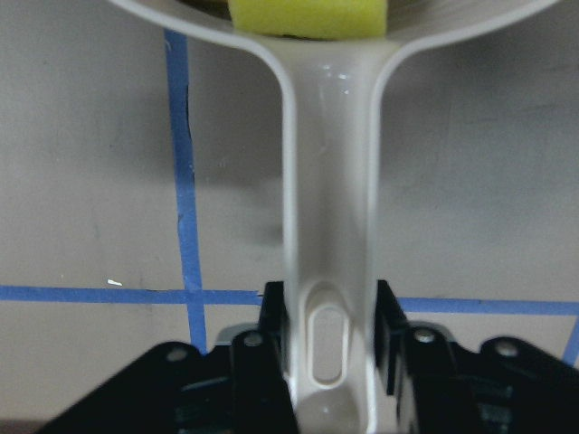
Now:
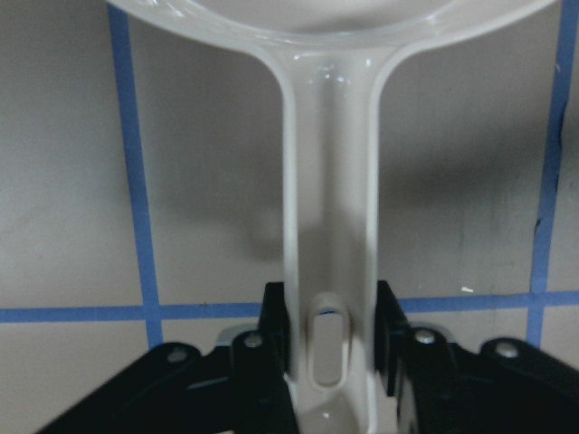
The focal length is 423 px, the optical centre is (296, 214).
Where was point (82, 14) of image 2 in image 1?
out of view
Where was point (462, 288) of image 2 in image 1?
[109, 281]
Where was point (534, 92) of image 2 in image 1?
[146, 72]
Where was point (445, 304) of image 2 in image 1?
[94, 295]
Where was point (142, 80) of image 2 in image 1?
out of view
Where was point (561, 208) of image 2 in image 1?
[202, 204]
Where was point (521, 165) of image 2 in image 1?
[147, 154]
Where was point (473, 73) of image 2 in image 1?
[69, 46]
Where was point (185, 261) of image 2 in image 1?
out of view
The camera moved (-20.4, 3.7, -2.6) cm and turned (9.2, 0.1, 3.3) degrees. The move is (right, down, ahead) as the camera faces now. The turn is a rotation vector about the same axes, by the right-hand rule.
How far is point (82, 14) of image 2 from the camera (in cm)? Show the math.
Match in image 1: out of view, so can't triangulate
Depth by eye: about 21.7 cm
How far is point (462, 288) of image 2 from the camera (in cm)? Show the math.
Match in image 1: (109, 281)
Lens distortion: small
Corrected for the turn = (109, 281) rotated by (-9.2, -0.1, -3.3) degrees = (107, 364)
Shift in x = 107 - 462 = -355 px
Pixels from centre = 107 - 296 = -189 px
Depth = (focal length * move right - pixels from centre * move ahead) / shift = (423 * (-20.4) - (-189) * (-2.6)) / (-355) = (-8629.2 - 491.4) / (-355) = -9120.6 / (-355) = 25.7 cm
